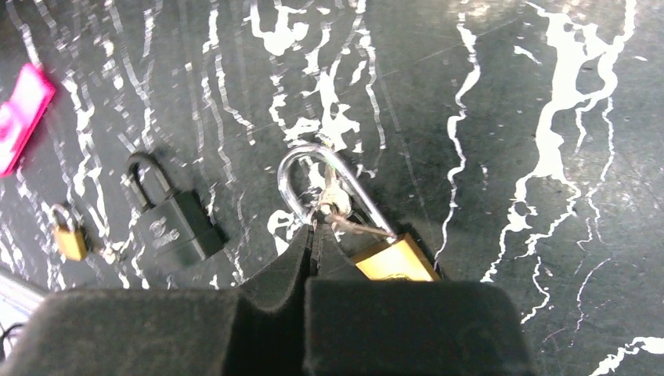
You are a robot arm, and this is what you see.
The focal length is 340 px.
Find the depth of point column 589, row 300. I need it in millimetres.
156 millimetres.
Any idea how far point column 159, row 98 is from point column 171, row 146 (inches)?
1.3 inches.
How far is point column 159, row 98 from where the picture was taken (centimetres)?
22.2 centimetres.
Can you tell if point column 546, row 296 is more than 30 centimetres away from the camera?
No.
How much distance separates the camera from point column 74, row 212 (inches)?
13.0 inches.
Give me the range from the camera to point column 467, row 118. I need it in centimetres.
14.8 centimetres.
